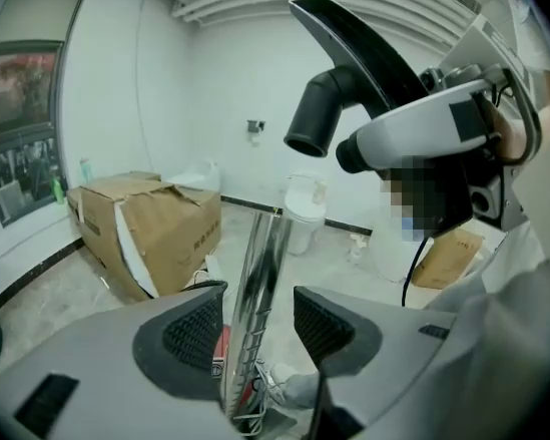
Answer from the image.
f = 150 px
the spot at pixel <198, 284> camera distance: 0.854 metres
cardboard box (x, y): <153, 229>
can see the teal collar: no
